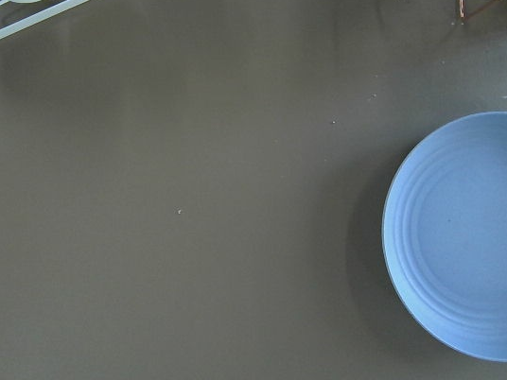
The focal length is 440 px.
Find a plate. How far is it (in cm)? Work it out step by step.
Position in the image: (466, 238)
Edge pixels: (454, 120), (454, 349)
Apparent size = 349 - 120 = 229 px
Real size ~ 20.7 cm
Depth = focal length * real size / apparent size = 440 * 20.7 / 229 = 39.8 cm
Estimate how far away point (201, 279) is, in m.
0.410
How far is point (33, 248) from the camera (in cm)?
40.7
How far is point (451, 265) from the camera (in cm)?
41.8
